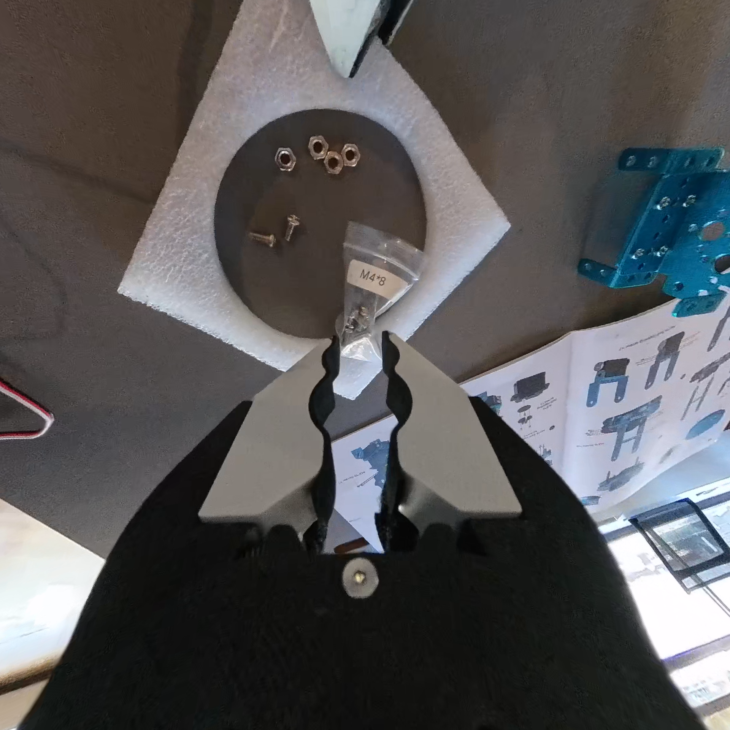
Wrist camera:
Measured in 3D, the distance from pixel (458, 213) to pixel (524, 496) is 4 inches.
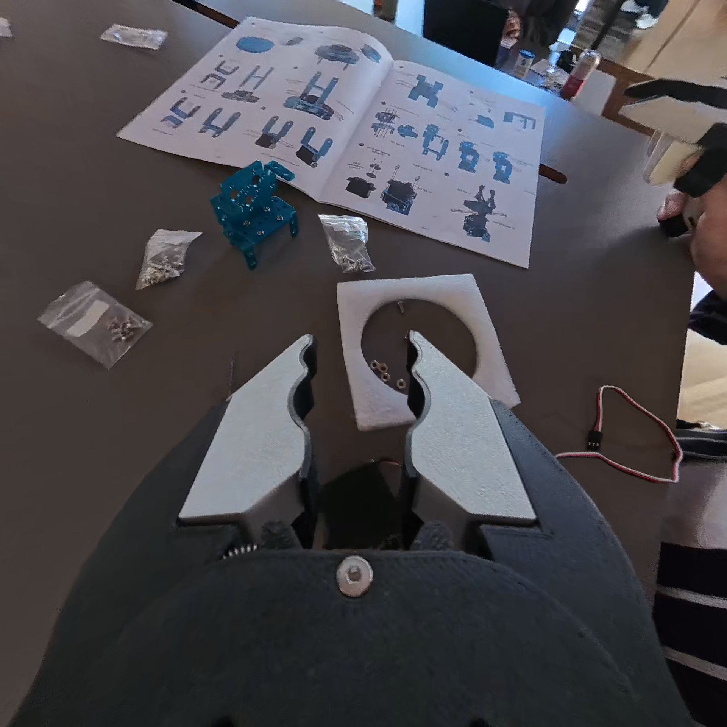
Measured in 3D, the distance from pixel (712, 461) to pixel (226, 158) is 20 inches.
